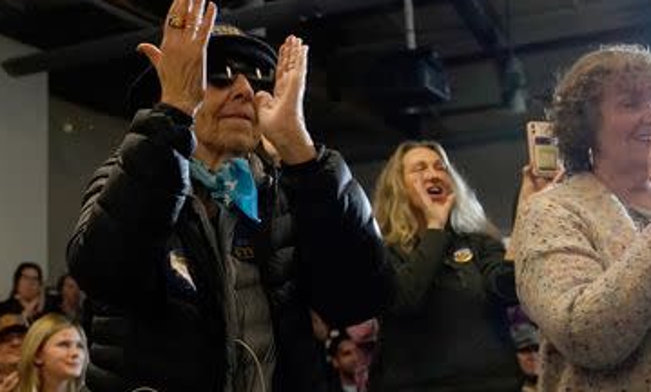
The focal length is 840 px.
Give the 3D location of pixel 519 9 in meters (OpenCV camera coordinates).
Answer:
(1.68, -1.67, 7.96)

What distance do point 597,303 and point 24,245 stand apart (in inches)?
236

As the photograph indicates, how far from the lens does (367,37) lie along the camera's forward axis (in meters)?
8.13

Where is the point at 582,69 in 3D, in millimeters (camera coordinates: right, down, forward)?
(430, -217, 1548)

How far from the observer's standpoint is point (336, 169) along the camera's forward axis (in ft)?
4.09

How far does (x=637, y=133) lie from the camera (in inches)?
57.9

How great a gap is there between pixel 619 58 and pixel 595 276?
1.30ft

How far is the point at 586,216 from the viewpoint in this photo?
1435 mm

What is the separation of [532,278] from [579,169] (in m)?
0.25

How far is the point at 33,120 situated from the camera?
678 centimetres

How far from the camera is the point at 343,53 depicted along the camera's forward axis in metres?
7.79

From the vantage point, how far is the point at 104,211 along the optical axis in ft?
3.57

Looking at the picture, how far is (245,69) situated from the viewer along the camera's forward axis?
1.36 m

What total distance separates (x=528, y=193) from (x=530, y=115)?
802cm

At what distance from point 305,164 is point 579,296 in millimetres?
439

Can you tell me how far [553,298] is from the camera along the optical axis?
134 centimetres

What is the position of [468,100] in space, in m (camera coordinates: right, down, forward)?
(1.51, -1.04, 9.60)
